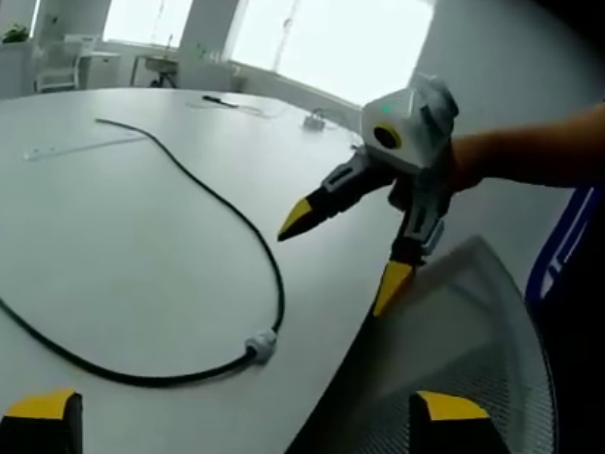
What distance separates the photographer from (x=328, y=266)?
17.71 inches

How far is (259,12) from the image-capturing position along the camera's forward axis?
2.526 metres

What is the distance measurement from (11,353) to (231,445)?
0.632 ft

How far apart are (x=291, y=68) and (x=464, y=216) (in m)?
1.937

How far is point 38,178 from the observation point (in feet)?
1.147

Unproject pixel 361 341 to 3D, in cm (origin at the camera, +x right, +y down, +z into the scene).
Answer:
(7.9, 14.1, 36.9)

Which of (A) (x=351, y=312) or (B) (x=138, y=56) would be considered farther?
(B) (x=138, y=56)

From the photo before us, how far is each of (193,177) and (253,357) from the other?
0.374 m

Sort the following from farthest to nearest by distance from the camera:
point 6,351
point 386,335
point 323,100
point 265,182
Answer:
point 323,100 → point 265,182 → point 386,335 → point 6,351

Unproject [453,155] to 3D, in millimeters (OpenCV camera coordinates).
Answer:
(152, -73, 280)

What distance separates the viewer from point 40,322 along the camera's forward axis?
0.607 ft

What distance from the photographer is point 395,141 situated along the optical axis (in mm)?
245

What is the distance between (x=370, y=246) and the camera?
0.571 metres

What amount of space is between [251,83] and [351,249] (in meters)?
2.715

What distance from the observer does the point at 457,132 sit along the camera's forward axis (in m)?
2.108

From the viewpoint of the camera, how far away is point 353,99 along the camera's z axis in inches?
96.76

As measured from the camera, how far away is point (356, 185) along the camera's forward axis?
299 millimetres

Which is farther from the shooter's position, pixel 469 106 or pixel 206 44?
pixel 206 44

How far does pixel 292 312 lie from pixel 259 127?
902 mm

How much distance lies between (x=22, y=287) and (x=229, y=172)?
1.509 feet

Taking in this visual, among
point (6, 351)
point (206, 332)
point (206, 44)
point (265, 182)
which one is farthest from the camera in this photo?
point (206, 44)

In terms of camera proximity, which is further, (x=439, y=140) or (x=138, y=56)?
(x=138, y=56)

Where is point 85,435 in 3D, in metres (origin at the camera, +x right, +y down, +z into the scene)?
(-0.140, 0.140, 0.135)
